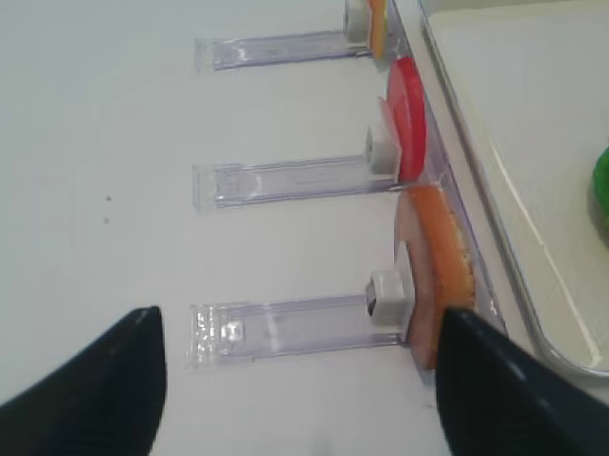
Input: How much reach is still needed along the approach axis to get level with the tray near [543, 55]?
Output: 0.377 meters
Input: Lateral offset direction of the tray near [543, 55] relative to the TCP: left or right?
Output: right
